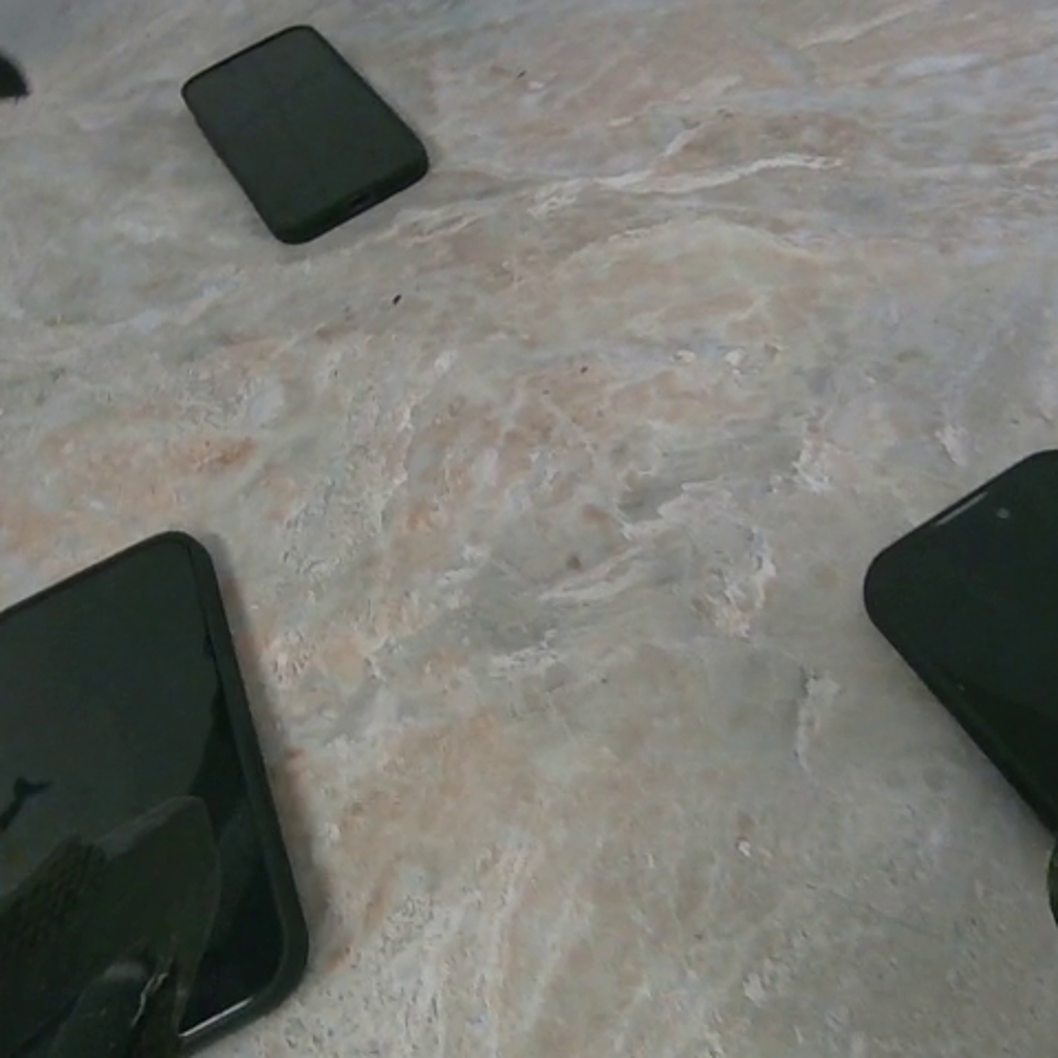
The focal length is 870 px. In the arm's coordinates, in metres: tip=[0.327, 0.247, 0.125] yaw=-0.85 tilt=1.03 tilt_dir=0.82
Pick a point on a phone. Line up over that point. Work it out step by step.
Phone: at (111, 699)
Where the gripper would land: (720, 964)
Offset right in the image ≈ -0.169 m
Offset up in the image ≈ 0.068 m
Image right, in the arm's axes = (cos(yaw), sin(yaw)) = (cos(-0.85), sin(-0.85)) = (0.660, -0.751)
Image up, in the arm's axes = (-sin(yaw), cos(yaw)) = (0.751, 0.660)
Move = offset right × image right + offset up × image up = -0.169 × (0.660, -0.751) + 0.068 × (0.751, 0.660) = (-0.060, 0.172) m
New position = tip + move = (0.327, 0.247) + (-0.060, 0.172) = (0.267, 0.419) m
Length of the move = √((-0.060)² + 0.172²) = 0.182 m
Lined up before the move (within 0.02 m)? 0.182 ≥ 0.02, so no
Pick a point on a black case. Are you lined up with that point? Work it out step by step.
Black case: at (307, 137)
Where the gripper would land: (720, 964)
Offset right in the image ≈ -0.159 m
Offset up in the image ≈ 0.326 m
Image right, in the arm's axes = (cos(yaw), sin(yaw)) = (cos(-0.85), sin(-0.85)) = (0.660, -0.751)
Image up, in the arm's axes = (-sin(yaw), cos(yaw)) = (0.751, 0.660)
Move = offset right × image right + offset up × image up = -0.159 × (0.660, -0.751) + 0.326 × (0.751, 0.660) = (0.140, 0.335) m
New position = tip + move = (0.327, 0.247) + (0.140, 0.335) = (0.467, 0.582) m
Length of the move = √(0.140² + 0.335²) = 0.363 m
Lined up (within 0.02 m)? 0.363 ≥ 0.02, so no
